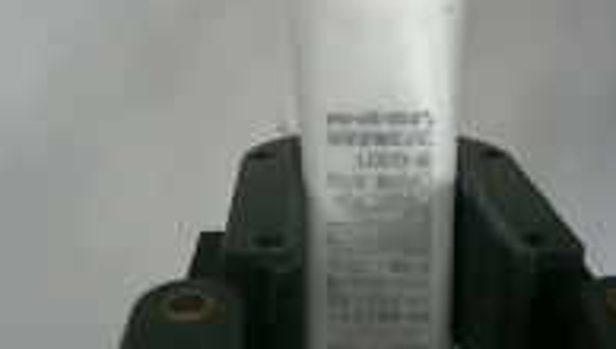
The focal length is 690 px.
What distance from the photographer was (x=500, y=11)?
0.676 ft

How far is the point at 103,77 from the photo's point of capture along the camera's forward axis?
0.17m

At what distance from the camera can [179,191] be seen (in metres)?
0.17

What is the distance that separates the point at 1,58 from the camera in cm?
16.3

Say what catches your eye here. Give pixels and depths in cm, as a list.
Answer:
- tube [379, 65]: 7.6 cm

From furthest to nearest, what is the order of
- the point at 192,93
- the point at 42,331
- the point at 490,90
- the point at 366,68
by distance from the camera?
the point at 490,90 → the point at 192,93 → the point at 42,331 → the point at 366,68

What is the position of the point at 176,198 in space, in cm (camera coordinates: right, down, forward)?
(-3.1, 0.6, 16.4)

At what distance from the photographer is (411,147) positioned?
7.7 cm

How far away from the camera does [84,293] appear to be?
15.2cm

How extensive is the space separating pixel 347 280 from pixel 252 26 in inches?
4.64

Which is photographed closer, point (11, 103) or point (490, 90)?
point (11, 103)

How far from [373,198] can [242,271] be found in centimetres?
1.8

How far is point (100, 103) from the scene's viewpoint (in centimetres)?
16.6

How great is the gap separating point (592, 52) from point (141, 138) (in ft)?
0.46

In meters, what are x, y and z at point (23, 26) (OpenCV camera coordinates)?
(-0.069, -0.036, 0.167)

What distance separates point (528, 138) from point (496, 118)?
0.035ft

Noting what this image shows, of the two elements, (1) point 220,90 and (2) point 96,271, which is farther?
(1) point 220,90

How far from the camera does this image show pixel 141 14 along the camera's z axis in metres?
0.18
